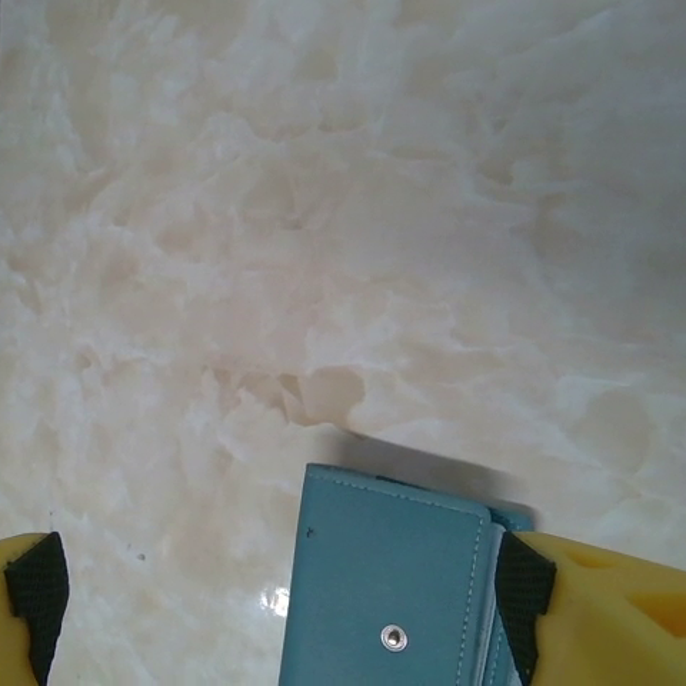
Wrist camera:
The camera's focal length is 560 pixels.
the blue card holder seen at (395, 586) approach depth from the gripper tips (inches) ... 2.8
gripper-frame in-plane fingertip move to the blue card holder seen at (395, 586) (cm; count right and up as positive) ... [4.0, -8.7]
